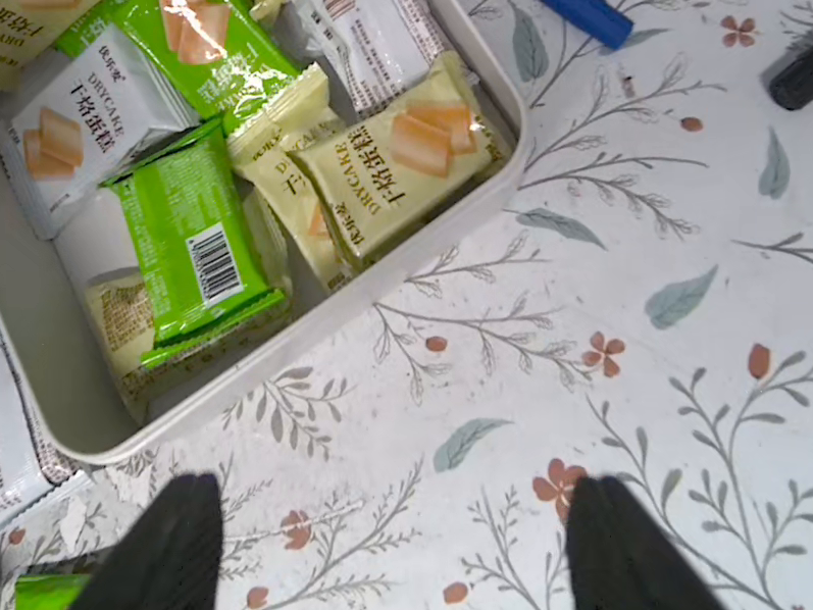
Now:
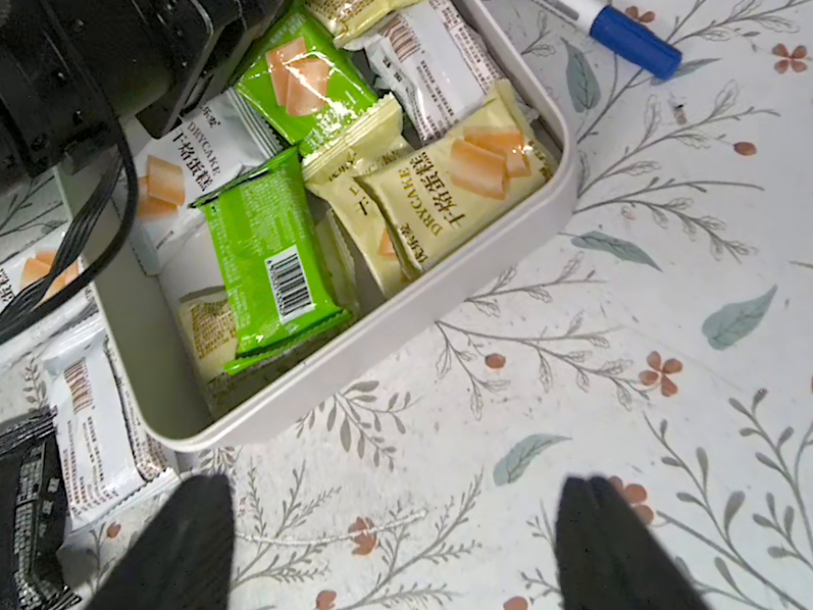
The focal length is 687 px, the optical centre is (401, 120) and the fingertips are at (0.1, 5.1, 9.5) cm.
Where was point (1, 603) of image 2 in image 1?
out of view
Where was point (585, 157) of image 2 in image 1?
[531, 130]
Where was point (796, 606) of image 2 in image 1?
[725, 576]
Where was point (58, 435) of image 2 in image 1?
out of view
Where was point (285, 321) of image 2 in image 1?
[209, 305]
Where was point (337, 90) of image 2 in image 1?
[237, 39]
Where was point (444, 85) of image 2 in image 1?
[380, 45]
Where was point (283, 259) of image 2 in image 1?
[207, 239]
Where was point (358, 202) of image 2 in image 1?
[286, 179]
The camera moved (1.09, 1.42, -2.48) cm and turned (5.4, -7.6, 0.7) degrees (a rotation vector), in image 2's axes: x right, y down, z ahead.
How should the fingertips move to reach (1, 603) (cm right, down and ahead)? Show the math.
Same point in image 1: out of view, so can't triangulate
Depth by eye ≈ 26.3 cm
Right of the camera ≈ -15.3 cm
Down from the camera ≈ 17.3 cm
Offset = (right, down, depth) - fingertips = (-15.3, 17.3, 26.3) - (0.1, 5.1, 9.5) = (-15.4, 12.2, 16.8) cm
If I closed now, would that point be between the fingertips? no
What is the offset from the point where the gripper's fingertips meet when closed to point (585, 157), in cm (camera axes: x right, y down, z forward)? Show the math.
Same point in image 1: (531, 130)
Lens distortion: small
Without the rotation = (531, 130) rotated by (-5.4, 7.6, -0.7) degrees = (630, 194)
Shift in x = 630 - 585 = 45 px
Pixels from centre = 630 - 401 = 229 px
Depth = (focal length * move right - pixels from centre * move ahead) / shift = (687 * 1.09 - 229 * (-2.48)) / 45 = (748.83 - (-567.92)) / 45 = 1316.75 / 45 = 29.3 cm
Right of the camera = (x - centre x) * depth / focal length = (585 - 401) * 29.3 / 687 = 7.8 cm
Down from the camera = (y - centre y) * depth / focal length = (157 - 120) * 29.3 / 687 = 1.6 cm
Offset = (right, down, depth) - fingertips = (7.8, 1.6, 29.3) - (0.1, 5.1, 9.5) = (7.7, -3.5, 19.8) cm
If I closed now, would that point be between the fingertips? no
